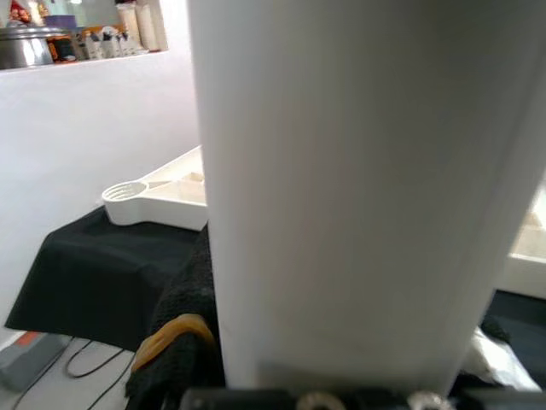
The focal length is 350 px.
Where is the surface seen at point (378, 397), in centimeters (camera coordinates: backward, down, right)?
(-6.2, 3.5, 1.9)

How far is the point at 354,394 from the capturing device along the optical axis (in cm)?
6.4

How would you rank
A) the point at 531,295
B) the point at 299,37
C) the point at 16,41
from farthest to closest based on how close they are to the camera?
the point at 16,41 > the point at 531,295 > the point at 299,37

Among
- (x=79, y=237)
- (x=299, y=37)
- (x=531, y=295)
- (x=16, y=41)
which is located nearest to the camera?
(x=299, y=37)

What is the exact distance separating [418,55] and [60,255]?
15.13 inches

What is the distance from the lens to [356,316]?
0.059m

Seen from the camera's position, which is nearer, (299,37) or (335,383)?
(299,37)

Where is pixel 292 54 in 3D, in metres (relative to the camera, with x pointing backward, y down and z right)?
(-0.044, -0.019, 0.002)

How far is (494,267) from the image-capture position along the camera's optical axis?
0.198 feet

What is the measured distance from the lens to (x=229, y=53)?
0.158 feet

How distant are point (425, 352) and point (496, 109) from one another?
0.144ft

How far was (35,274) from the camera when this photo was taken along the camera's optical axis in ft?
1.150

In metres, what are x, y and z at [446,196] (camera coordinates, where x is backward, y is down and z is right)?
(-0.049, -0.001, 0.025)

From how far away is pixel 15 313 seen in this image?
368mm

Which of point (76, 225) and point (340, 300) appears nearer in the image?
point (340, 300)

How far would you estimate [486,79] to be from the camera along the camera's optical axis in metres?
0.043

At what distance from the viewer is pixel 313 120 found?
4.6 cm

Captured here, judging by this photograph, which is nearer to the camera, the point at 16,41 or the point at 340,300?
the point at 340,300

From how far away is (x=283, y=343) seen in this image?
0.064 metres

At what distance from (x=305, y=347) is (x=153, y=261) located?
0.268m
